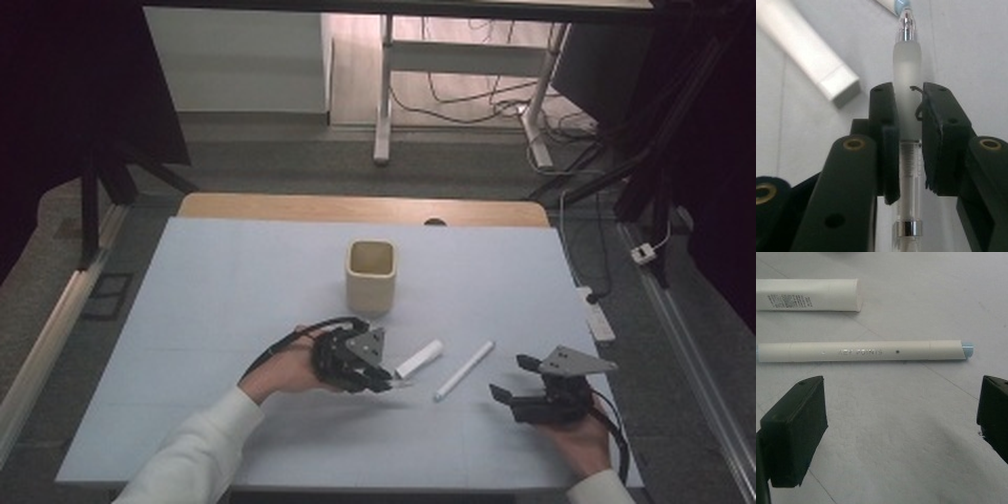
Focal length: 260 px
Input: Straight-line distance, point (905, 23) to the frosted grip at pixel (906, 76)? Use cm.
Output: 2.2 cm
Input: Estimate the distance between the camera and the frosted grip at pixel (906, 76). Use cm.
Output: 10.1 cm
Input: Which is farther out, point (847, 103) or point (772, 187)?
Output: point (847, 103)
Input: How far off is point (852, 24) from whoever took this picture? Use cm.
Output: 16.6 cm
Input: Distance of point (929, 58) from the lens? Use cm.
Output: 15.7 cm
